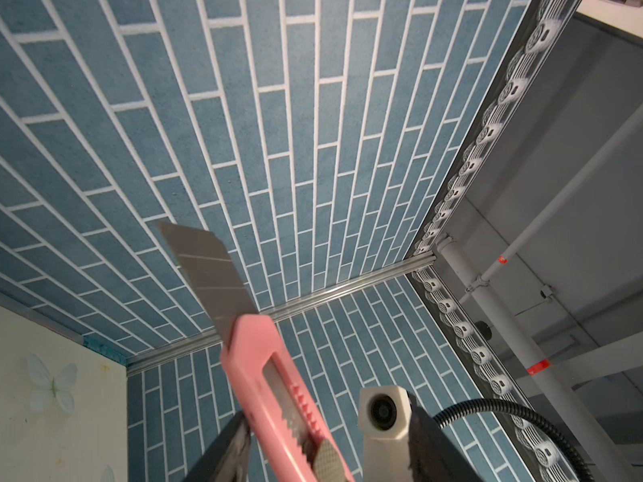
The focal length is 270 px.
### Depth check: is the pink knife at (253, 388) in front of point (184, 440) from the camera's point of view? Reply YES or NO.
YES

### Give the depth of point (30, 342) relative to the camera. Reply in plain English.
Point (30, 342) appears at a camera distance of 42.3 cm.

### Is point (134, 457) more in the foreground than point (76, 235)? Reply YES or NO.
NO

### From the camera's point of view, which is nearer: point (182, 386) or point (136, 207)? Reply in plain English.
Weighing point (182, 386) against point (136, 207) for camera distance, the nearer is point (136, 207).

